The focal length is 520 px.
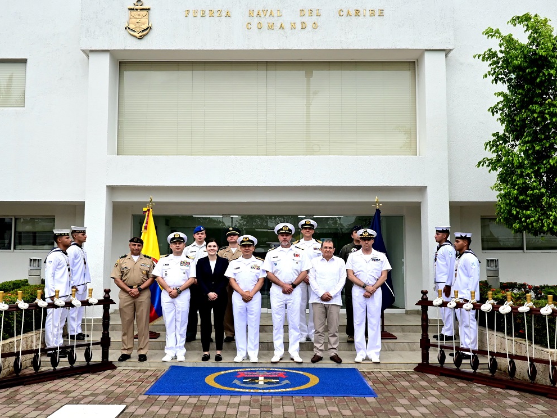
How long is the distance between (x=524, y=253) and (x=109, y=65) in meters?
10.1

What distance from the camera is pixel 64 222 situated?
1233 centimetres

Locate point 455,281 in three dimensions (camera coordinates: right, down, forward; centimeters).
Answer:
(279, 114, 825)

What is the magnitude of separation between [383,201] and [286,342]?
3906mm

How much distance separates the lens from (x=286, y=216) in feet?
39.2

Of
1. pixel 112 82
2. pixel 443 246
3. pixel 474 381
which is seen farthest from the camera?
pixel 112 82

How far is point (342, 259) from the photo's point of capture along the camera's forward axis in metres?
7.86

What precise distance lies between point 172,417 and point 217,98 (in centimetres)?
752

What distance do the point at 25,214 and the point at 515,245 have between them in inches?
456

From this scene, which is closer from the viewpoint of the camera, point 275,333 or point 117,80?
point 275,333

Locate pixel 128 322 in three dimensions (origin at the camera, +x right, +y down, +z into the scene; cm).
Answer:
(-220, 167, 766)

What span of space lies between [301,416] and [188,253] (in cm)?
354

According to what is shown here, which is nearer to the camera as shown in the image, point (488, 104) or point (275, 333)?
point (275, 333)

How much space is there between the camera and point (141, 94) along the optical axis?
11.3m

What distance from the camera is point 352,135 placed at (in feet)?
36.5

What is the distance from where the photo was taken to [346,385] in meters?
6.43

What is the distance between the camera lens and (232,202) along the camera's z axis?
1124 cm

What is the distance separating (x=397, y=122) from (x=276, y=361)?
606 cm

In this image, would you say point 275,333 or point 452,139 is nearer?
point 275,333

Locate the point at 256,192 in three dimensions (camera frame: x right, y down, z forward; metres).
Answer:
(-0.48, -0.36, 11.00)

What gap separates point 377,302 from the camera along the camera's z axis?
7.73 meters

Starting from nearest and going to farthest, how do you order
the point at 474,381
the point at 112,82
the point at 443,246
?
the point at 474,381, the point at 443,246, the point at 112,82

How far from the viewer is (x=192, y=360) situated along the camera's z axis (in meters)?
7.56
